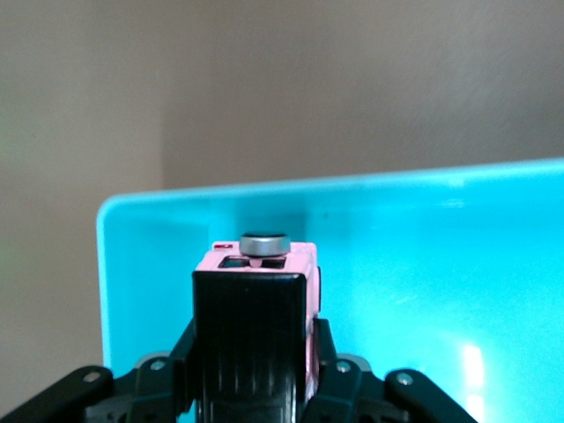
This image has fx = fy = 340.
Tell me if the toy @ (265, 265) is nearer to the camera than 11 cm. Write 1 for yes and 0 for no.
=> 0
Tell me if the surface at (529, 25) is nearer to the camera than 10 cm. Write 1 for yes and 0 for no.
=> 0
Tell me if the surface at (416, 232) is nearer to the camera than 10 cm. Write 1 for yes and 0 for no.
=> 0
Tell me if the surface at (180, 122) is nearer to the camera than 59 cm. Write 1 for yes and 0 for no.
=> 1
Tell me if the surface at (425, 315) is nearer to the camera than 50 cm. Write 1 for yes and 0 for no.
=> 1
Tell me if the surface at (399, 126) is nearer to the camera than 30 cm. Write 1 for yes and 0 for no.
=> 1
